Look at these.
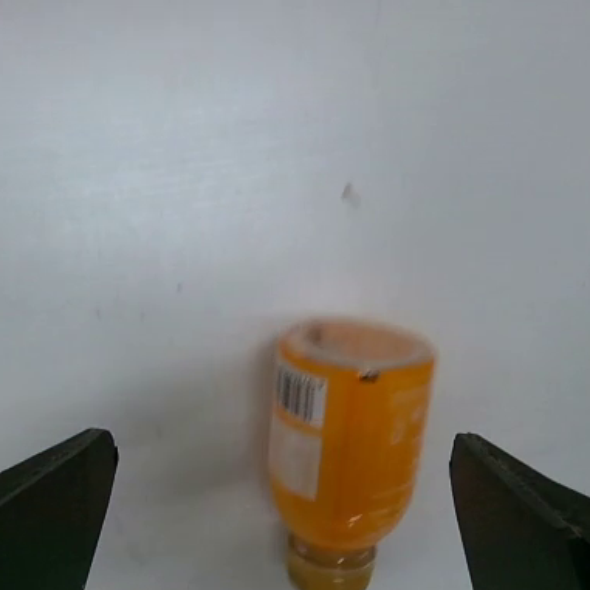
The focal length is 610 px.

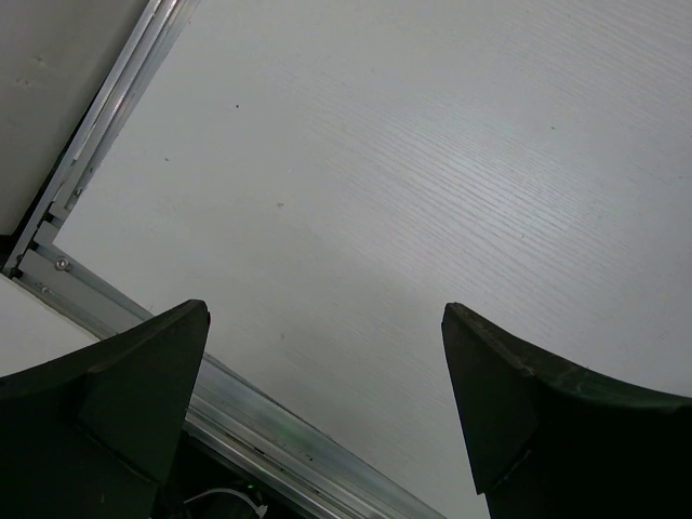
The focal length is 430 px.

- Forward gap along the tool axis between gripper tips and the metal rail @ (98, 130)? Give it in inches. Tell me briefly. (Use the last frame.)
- Something like 10.5 inches.
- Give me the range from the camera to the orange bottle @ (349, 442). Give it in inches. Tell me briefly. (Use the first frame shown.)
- The camera is 9.0 inches from the orange bottle @ (349, 442).
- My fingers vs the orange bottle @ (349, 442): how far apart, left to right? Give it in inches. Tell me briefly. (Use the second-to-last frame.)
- Close to 0.9 inches right.
